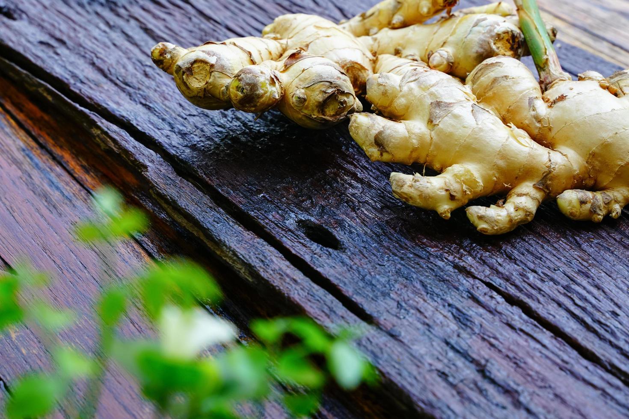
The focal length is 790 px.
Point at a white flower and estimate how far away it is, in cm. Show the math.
Pixel: (192, 331)
Edge pixels: (160, 331), (235, 331)
Span in the image = 235 - 160 = 75 px
Real span: about 2.2 cm
Distance from the camera = focal length * real span / span in the image = 790 * 2.2 / 75 = 23.2 cm
